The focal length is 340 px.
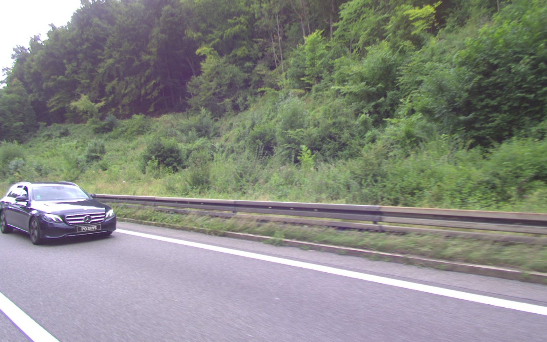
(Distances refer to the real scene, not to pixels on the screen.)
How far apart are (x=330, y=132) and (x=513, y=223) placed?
62.7 ft

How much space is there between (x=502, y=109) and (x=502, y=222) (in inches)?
459

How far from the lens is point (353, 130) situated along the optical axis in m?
23.0

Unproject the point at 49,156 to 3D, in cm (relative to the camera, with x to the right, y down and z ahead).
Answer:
(-5102, -314, 7361)

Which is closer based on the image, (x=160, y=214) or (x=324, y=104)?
(x=160, y=214)

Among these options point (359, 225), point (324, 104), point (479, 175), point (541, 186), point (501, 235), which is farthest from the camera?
point (324, 104)

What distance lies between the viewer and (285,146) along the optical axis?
27466mm

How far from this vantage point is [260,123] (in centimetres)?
3180

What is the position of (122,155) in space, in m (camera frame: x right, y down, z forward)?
(-24.48, -2.48, 53.15)

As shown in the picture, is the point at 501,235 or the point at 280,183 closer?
the point at 501,235

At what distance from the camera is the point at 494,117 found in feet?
49.7

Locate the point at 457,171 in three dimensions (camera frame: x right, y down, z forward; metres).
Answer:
(5.30, 0.01, 10.02)

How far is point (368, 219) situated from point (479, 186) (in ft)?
14.9

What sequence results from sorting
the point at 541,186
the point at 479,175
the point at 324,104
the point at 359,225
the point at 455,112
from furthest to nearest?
the point at 324,104 → the point at 455,112 → the point at 479,175 → the point at 541,186 → the point at 359,225

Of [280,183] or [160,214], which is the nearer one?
[160,214]

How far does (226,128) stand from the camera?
53.8m

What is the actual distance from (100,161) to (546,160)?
2401 inches

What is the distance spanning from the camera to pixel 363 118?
22491mm

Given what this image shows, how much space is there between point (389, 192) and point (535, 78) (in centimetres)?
834

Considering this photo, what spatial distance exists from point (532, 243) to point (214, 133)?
5224 centimetres

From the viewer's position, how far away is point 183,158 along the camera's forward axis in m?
40.7

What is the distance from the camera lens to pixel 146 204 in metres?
11.9

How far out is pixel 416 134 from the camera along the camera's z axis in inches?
722
